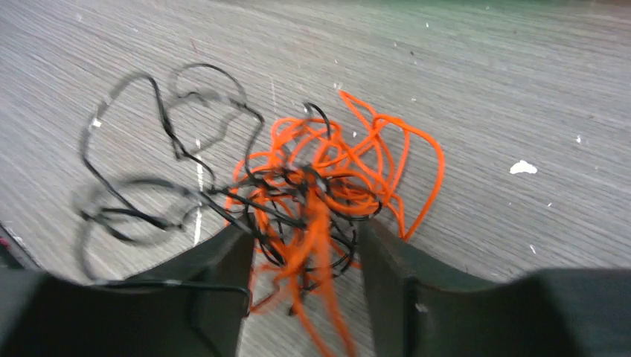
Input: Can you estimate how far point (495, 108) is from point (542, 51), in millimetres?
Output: 39 millimetres
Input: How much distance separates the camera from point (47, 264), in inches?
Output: 8.4 inches
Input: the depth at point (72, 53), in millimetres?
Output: 275 millimetres
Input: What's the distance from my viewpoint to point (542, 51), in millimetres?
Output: 163 millimetres
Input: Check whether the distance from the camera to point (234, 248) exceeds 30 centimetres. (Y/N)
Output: N
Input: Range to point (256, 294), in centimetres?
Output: 16.8 centimetres
